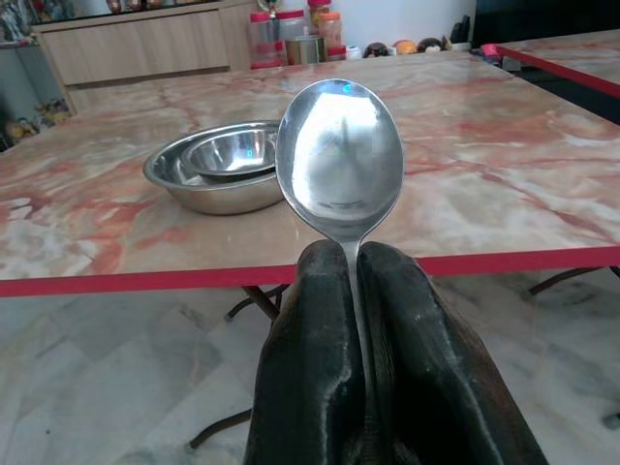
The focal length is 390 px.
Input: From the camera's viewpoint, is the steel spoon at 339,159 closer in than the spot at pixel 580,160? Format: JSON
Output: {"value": true}
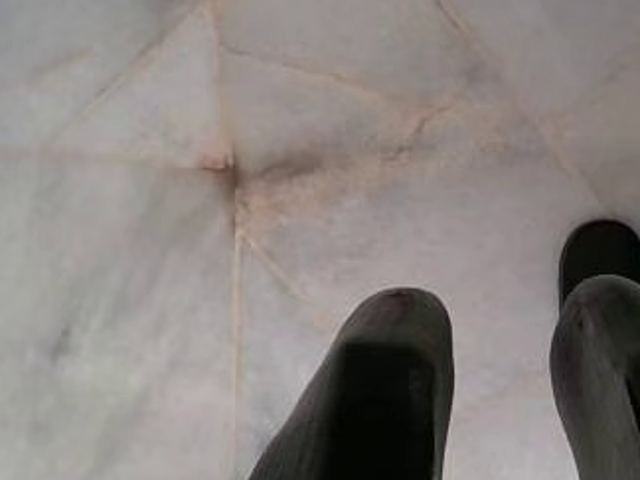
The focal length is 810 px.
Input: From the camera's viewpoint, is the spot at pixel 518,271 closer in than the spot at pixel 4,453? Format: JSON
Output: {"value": true}
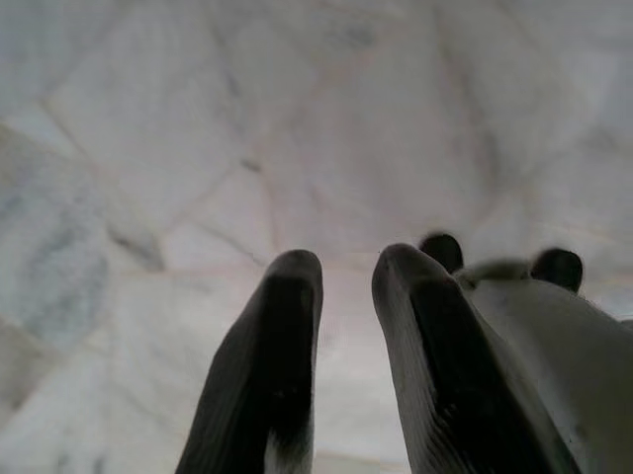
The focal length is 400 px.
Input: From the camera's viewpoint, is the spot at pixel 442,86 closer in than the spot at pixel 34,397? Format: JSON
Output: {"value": true}
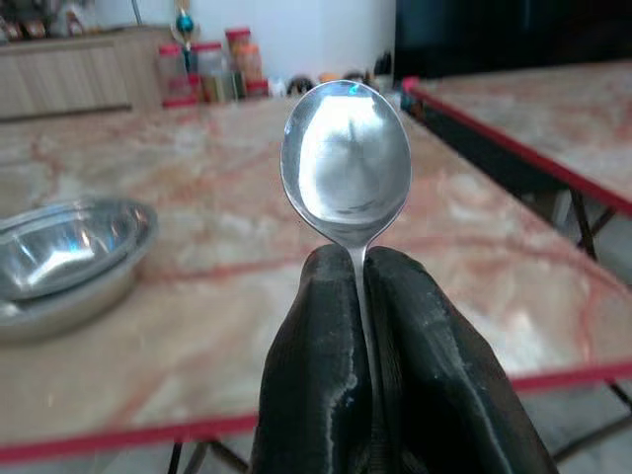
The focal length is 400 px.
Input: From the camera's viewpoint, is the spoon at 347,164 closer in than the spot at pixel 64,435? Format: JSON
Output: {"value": true}
